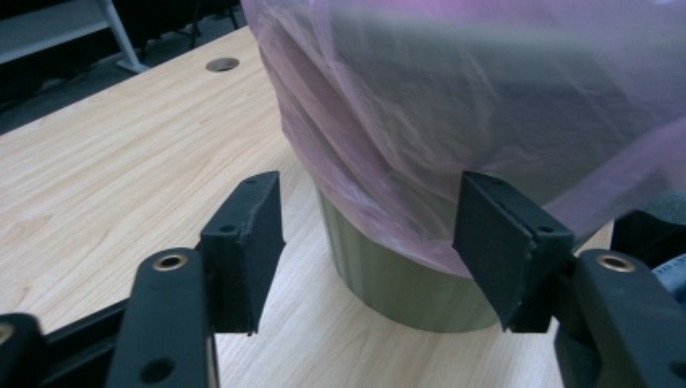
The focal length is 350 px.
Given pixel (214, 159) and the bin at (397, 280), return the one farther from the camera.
Pixel (214, 159).
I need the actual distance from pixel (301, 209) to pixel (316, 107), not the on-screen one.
Approx. 19 centimetres.
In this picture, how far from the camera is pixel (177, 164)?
Approx. 36 centimetres.
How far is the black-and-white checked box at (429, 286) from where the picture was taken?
Not in the image.
